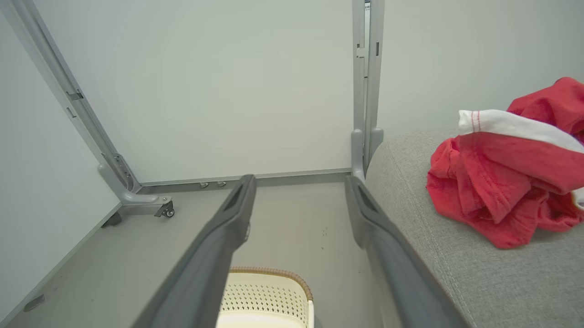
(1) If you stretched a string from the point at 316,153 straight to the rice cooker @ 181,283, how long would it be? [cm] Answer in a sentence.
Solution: I can't see the rice cooker here.
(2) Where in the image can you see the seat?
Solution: 484,282
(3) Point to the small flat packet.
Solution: No small flat packet in view, so I can't say.
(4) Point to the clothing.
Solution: 506,181
